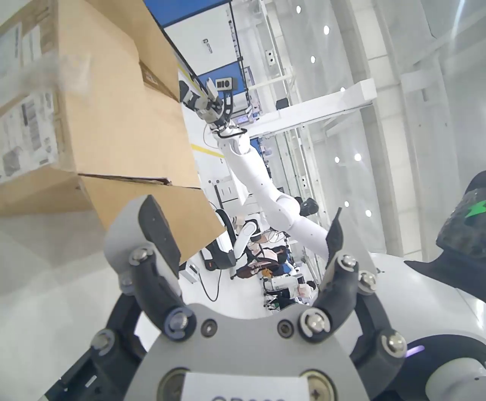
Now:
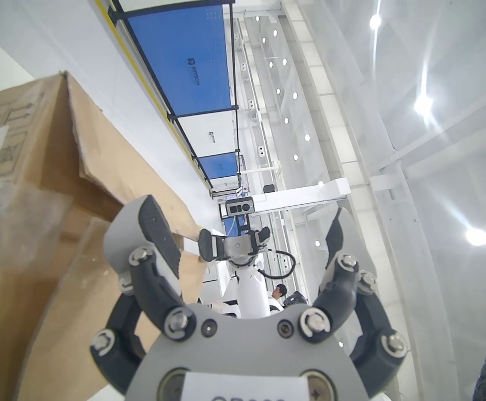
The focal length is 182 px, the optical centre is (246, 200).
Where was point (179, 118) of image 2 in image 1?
[166, 28]
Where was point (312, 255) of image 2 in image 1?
[332, 172]
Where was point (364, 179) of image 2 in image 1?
[394, 78]
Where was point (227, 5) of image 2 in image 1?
out of view
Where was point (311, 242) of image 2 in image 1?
[330, 158]
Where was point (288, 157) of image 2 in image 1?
[303, 59]
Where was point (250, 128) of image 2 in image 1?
[254, 27]
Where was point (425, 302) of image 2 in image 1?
[442, 208]
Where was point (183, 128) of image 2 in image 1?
[173, 41]
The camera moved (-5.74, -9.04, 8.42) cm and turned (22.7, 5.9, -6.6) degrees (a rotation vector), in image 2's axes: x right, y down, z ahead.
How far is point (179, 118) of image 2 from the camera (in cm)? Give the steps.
Match in image 1: (166, 28)
Lens distortion: too large to triangulate
Depth by eye ≈ 312.5 cm
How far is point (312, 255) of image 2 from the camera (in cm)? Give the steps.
Match in image 1: (332, 172)
Lens distortion: small
Without the rotation = (332, 172) rotated by (-22.7, -5.9, 6.6) degrees = (310, 254)
Disparity in x = 310 - 312 = -2 px, too small to triangulate
Depth by eye ≈ 627.1 cm
